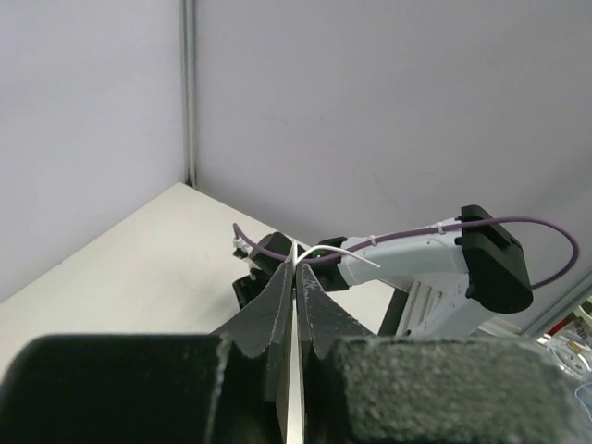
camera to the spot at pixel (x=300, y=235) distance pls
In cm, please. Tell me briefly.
Maybe 106.5cm.
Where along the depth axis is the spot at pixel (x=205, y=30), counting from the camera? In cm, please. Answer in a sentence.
I'd say 84.1cm.
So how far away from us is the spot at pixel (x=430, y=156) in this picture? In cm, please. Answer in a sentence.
The spot at pixel (x=430, y=156) sits about 76.6cm away.
